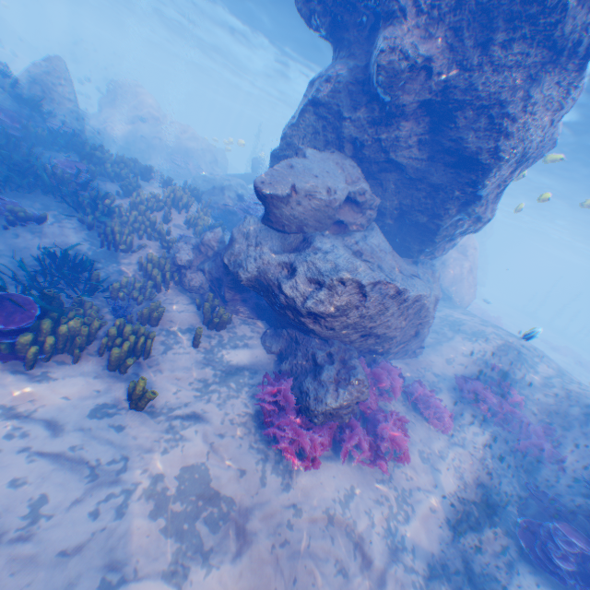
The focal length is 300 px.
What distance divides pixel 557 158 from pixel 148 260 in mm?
14607

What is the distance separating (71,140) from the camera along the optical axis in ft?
35.4

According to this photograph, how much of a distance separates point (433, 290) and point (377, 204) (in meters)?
3.41

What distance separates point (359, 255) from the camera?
7.96 metres

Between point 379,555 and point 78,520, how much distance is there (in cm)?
483

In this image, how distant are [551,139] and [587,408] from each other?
8.93 metres

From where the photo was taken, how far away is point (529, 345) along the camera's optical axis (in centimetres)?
1457

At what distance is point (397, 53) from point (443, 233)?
17.2 feet

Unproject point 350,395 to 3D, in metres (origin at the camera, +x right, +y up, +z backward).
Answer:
(1.22, -2.21, -6.46)

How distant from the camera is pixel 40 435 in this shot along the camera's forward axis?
420 cm

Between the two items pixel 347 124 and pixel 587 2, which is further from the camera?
pixel 347 124

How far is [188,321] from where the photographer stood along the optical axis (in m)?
7.96

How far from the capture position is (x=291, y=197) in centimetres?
719

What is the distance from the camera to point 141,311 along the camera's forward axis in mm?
7086

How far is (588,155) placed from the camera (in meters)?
18.1

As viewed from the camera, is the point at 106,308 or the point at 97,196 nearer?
the point at 106,308

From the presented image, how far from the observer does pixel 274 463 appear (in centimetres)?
554

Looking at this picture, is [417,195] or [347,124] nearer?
[347,124]

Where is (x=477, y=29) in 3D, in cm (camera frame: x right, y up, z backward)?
(390, 567, -629)

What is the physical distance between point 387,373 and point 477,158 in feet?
20.9

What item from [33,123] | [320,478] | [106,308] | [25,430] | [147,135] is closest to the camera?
[25,430]

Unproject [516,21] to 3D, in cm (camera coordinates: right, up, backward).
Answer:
(445, 549, -592)

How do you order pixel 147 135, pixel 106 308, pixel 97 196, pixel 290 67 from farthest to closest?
pixel 290 67 > pixel 147 135 > pixel 97 196 > pixel 106 308
